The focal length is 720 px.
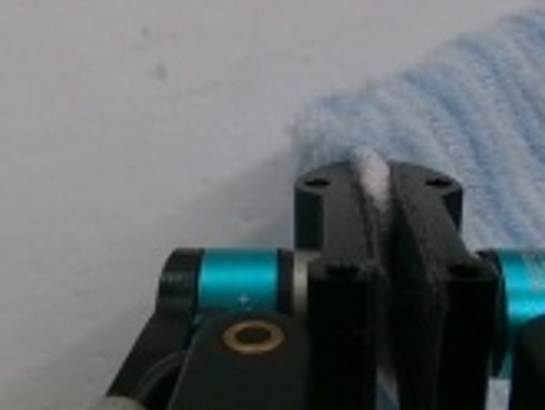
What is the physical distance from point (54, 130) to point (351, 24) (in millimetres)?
74

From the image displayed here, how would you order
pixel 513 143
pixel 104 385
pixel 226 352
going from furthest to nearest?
pixel 513 143 > pixel 104 385 > pixel 226 352

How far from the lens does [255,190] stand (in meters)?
0.140

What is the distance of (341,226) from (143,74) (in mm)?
79

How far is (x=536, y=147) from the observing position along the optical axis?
0.470 ft

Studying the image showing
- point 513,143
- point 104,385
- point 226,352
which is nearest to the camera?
point 226,352

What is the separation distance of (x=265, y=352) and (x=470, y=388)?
0.99 inches

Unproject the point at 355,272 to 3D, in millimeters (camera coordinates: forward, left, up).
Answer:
(79, -9, -7)

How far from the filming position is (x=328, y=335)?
0.079 meters

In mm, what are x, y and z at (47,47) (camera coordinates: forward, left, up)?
(154, 48, 33)

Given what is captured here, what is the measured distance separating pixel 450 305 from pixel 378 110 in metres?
0.069

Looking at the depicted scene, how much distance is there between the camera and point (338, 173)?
108 mm

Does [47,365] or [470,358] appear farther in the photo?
[47,365]

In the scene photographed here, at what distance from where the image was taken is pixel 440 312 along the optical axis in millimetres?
77

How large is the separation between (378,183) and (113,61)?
76 mm

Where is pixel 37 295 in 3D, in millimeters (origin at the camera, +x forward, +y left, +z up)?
(122, 39, -15)

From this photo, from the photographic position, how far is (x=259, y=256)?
86 millimetres

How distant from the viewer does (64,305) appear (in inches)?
4.80

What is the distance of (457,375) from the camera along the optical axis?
0.078m

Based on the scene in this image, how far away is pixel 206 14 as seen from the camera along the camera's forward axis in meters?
0.166

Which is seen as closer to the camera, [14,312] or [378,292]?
[378,292]

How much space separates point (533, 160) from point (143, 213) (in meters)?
0.077

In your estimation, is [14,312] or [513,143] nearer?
[14,312]
